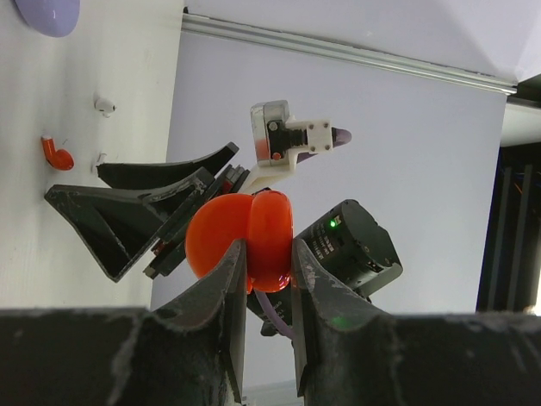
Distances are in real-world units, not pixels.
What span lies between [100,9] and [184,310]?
0.320 meters

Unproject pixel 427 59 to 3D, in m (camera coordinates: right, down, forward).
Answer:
(0.418, -0.383, 0.879)

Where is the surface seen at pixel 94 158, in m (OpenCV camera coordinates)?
(-0.168, -0.043, 0.321)

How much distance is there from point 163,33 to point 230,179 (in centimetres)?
45.8

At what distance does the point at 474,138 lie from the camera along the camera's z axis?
948mm

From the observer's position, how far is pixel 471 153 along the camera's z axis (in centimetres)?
94.9

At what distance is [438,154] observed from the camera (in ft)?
3.056

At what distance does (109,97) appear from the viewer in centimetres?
34.3

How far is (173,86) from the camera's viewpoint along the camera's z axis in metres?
0.745

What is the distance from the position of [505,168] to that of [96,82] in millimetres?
2470

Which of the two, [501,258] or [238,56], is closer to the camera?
[238,56]

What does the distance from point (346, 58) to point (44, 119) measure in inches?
30.99

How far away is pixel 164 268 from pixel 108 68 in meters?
0.217

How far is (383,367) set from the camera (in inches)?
1.33

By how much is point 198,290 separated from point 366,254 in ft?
0.489

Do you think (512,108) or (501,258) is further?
(501,258)

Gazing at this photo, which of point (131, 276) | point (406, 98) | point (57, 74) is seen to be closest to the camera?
point (57, 74)

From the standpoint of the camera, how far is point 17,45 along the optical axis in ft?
0.611

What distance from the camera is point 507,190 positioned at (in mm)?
2087

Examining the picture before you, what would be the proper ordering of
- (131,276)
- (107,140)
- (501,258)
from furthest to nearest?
1. (501,258)
2. (131,276)
3. (107,140)

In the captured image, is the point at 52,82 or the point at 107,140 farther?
the point at 107,140

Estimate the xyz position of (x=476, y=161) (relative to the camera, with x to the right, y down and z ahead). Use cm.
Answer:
(59.5, -11.9, 95.4)

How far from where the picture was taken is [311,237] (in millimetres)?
239
